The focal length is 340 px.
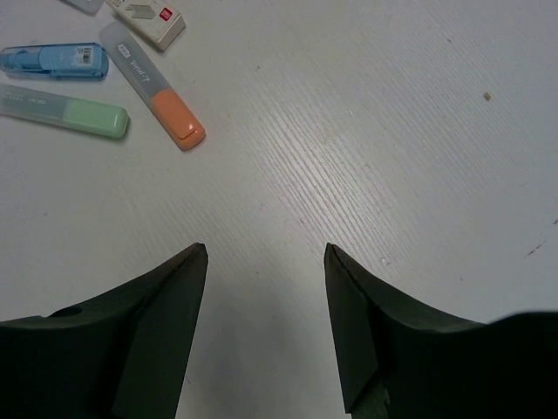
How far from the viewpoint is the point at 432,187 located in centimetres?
26.8

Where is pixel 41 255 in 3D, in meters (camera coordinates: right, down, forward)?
(-0.188, 0.032, 0.267)

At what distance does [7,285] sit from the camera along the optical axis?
0.871 ft

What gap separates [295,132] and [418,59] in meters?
0.118

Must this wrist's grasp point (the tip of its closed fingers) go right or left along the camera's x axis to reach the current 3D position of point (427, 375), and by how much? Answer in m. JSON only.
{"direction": "right", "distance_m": 0.030}

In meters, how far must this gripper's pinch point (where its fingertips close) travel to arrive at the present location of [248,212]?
0.121

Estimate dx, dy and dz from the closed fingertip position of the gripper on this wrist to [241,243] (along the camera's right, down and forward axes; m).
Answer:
(-0.023, 0.006, 0.117)

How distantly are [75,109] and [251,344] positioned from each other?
225 mm

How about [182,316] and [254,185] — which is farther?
[254,185]

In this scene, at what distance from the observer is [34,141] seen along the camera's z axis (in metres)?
0.274

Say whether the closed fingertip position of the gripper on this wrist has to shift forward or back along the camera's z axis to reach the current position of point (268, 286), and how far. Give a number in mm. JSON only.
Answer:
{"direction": "forward", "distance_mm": 114}

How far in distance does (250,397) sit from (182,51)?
28.0 cm

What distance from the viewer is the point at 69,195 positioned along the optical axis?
270 mm

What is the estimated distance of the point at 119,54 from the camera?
0.269 m

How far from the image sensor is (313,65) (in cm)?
27.7

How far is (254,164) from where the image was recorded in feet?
0.889

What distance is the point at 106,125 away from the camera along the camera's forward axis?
25.8 centimetres

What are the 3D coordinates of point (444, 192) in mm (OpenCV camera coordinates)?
(130, -18, 268)

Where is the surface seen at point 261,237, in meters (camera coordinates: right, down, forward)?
(-0.013, 0.018, 0.267)

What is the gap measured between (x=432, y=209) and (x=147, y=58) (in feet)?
0.838

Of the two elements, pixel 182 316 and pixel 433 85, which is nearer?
pixel 182 316

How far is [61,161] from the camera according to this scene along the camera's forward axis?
0.272 meters

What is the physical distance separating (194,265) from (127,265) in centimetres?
16.1

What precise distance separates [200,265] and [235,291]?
127 mm

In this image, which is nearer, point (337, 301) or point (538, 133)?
point (337, 301)
